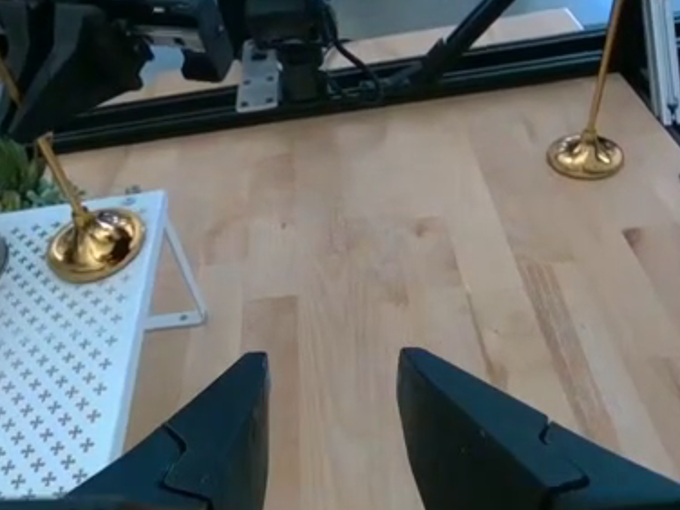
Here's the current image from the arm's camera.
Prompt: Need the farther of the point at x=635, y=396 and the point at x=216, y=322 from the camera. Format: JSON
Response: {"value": "point at x=216, y=322"}

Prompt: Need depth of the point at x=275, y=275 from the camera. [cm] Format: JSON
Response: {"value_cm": 52.5}

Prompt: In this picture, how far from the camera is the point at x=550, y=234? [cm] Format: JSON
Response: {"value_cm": 52.9}

